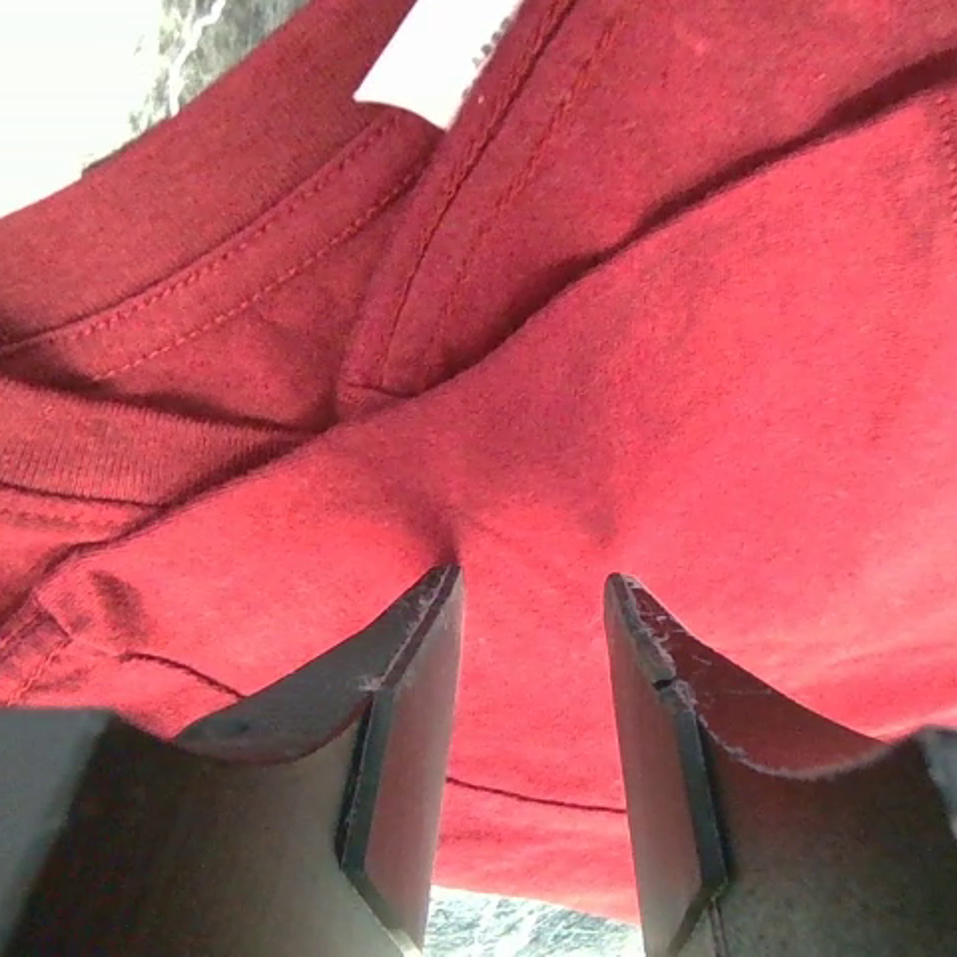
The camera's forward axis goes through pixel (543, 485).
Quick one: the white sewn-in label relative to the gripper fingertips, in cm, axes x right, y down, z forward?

(-1.4, -7.5, -4.4)

